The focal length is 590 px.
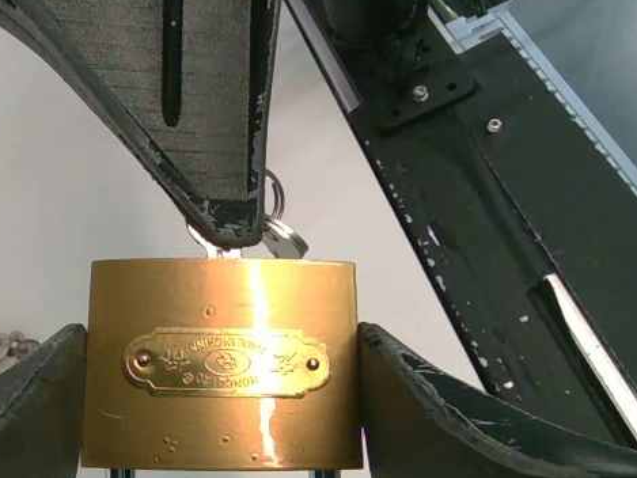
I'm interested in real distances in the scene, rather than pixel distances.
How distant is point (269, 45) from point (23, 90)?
48.0 cm

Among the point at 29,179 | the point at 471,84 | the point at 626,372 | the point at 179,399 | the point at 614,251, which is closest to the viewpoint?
the point at 179,399

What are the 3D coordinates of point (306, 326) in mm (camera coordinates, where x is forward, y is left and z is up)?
(141, 3, -21)

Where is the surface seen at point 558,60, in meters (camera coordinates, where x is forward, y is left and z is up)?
(0.424, -0.158, 0.119)

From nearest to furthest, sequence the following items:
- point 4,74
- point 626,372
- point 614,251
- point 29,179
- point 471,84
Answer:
point 626,372 → point 614,251 → point 471,84 → point 29,179 → point 4,74

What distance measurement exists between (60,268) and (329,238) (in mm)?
208

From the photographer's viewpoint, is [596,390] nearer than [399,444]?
No

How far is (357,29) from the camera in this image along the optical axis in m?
0.427

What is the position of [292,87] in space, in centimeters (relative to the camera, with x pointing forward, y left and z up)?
(46.0, 2.2, 11.7)

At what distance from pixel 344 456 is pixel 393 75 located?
0.344 metres

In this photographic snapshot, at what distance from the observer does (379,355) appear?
0.124 meters

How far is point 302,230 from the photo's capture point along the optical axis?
400 millimetres

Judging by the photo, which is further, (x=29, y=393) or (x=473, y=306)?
(x=473, y=306)

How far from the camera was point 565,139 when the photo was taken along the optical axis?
0.391m

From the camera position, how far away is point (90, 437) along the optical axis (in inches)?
4.94

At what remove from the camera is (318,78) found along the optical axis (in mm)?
458

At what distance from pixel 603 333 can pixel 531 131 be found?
13.7cm

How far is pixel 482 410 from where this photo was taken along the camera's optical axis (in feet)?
0.304

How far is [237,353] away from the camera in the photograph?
0.135m

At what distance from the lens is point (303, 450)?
13.3cm

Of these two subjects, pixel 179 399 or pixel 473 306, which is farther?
pixel 473 306

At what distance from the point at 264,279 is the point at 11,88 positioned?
508mm

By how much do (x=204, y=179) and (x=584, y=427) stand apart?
0.849 ft
